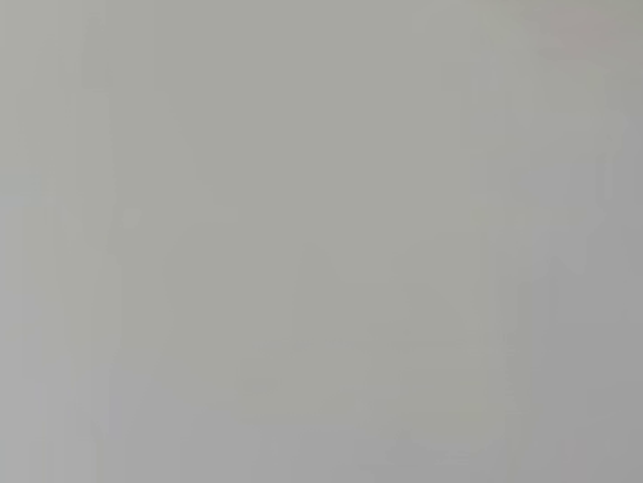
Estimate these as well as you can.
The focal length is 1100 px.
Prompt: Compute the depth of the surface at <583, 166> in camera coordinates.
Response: 40cm.

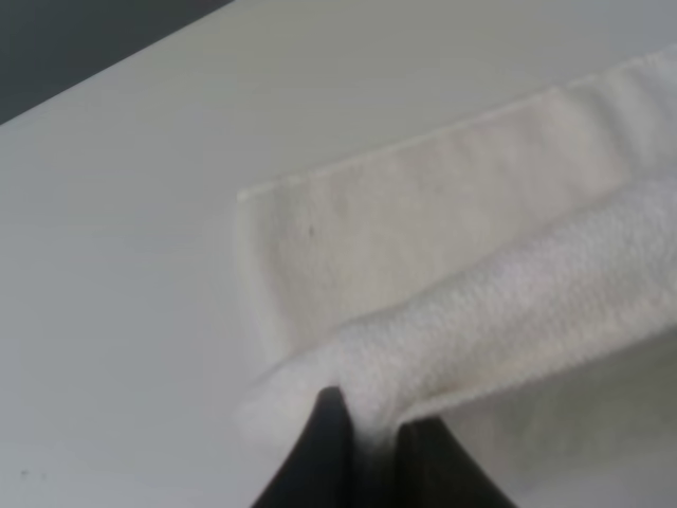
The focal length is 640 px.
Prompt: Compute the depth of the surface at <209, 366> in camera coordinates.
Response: 27cm.

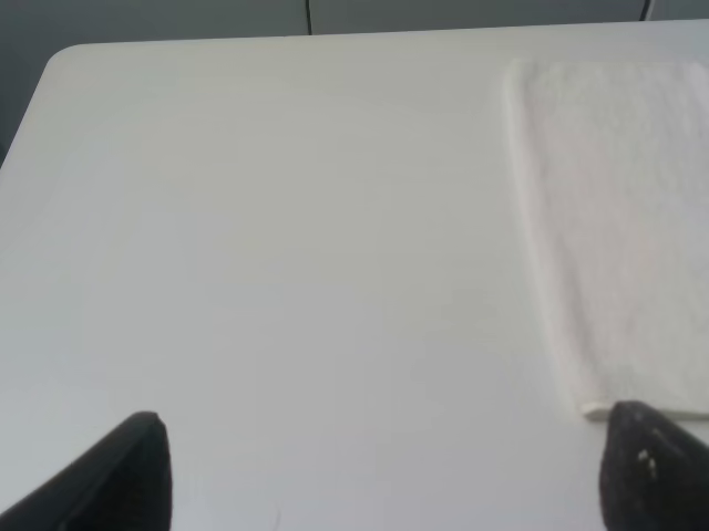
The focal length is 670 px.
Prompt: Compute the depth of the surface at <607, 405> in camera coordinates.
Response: 38cm.

